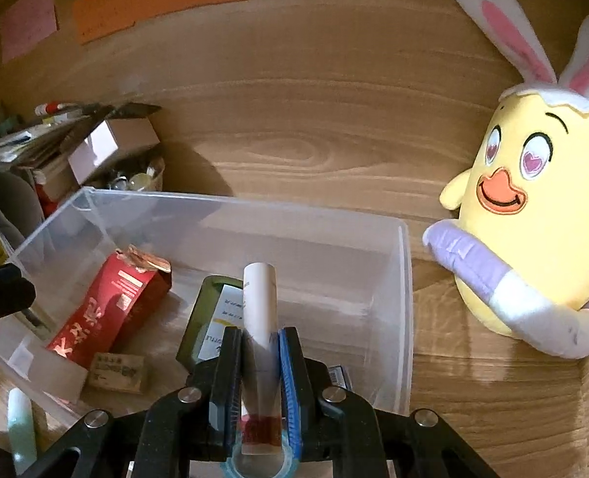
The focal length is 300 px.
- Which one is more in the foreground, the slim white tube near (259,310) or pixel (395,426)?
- pixel (395,426)
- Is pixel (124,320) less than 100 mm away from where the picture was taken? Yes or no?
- no
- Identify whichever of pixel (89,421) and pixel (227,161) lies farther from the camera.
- pixel (227,161)
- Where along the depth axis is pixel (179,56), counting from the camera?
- 236 mm
